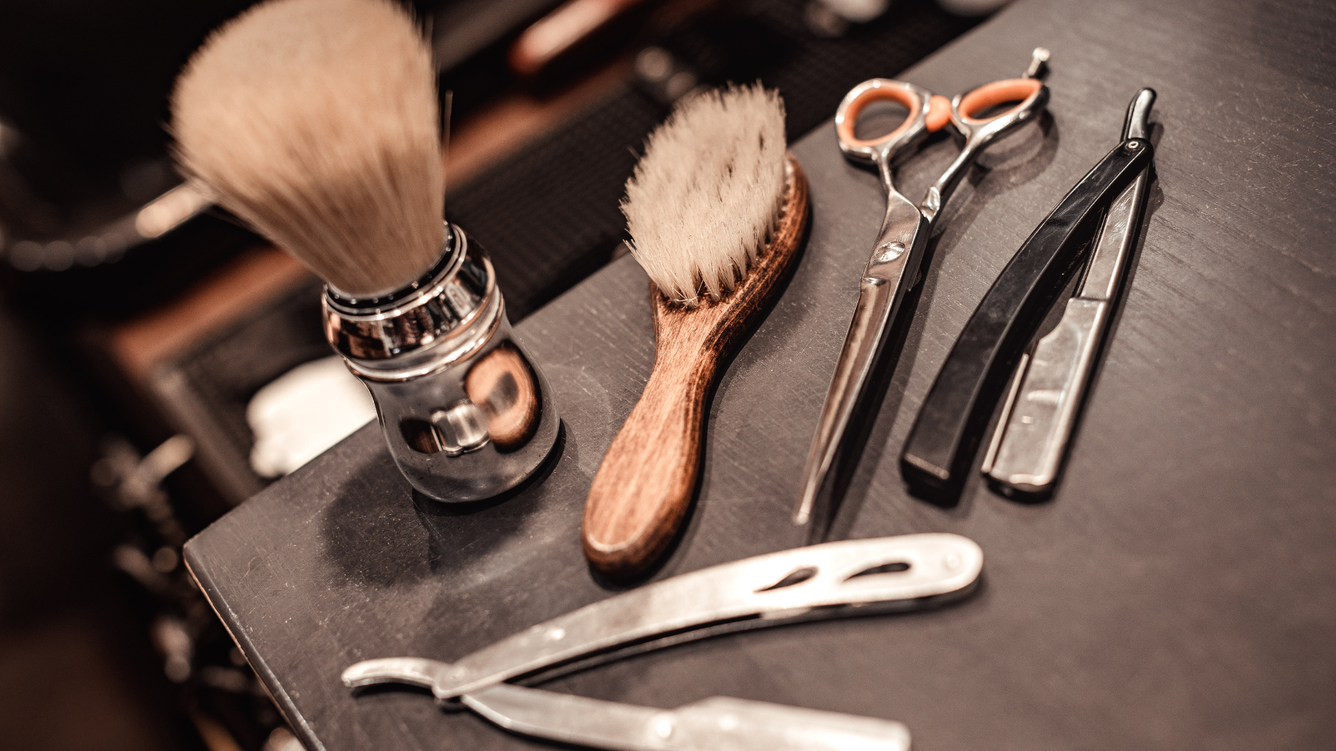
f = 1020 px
In terms of distance to the camera, between the spot at (360, 334) and the scissor handle ring located at (902, 133) the larger belongs to the scissor handle ring located at (902, 133).
Checking the spot at (753, 309) against the spot at (907, 490), the one with less depth is the spot at (907, 490).
In the real scene, the beard brush located at (697, 302) and the spot at (753, 309) are separated by 1.4cm, point to point.
As the crow flies, the scissor handle ring located at (902, 133) to the spot at (360, 334) is 16.3cm.
